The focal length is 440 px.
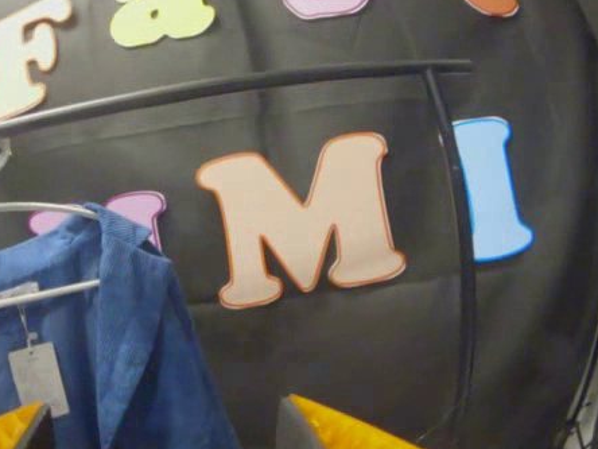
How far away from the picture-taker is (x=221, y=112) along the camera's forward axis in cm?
80.4

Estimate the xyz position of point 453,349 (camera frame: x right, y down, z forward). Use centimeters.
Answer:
(32.3, 26.8, 78.9)

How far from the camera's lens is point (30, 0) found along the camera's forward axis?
81.3cm

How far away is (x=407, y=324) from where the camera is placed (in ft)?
2.59

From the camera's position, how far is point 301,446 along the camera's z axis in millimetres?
125

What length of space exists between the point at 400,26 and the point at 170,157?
0.61m

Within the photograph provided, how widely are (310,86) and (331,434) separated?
30.98 inches

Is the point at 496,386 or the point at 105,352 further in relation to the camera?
the point at 496,386

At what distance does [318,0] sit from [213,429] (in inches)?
37.19

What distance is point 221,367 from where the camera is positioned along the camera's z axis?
0.78 m

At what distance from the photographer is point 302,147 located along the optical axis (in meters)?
0.80

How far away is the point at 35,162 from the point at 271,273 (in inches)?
22.22

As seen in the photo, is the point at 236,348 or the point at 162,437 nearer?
the point at 162,437

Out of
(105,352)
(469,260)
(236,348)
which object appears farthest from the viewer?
(236,348)

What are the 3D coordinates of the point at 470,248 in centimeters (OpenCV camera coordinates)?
(17.8, 2.6, 41.4)

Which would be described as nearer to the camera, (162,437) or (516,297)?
(162,437)

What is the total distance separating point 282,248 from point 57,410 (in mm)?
508

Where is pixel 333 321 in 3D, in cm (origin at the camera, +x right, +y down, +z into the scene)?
(7.1, 20.1, 78.6)

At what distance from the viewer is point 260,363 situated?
0.78 meters

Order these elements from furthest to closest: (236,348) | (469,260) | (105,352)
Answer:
1. (236,348)
2. (469,260)
3. (105,352)

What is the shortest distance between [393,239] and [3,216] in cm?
81.8

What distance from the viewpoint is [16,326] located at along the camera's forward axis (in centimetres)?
32.9

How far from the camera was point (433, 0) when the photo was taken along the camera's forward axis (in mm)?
859
